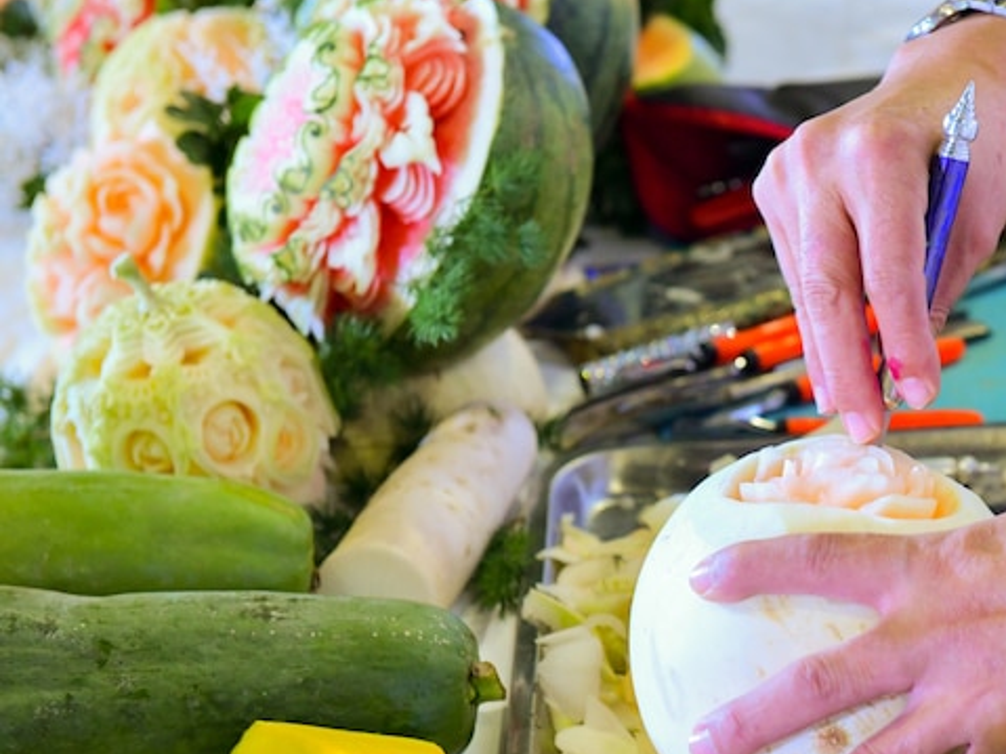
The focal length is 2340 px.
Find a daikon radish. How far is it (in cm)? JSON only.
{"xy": [435, 511], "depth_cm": 121.8}
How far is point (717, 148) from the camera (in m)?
1.568
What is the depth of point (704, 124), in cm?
155.6
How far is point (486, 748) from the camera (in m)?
1.135
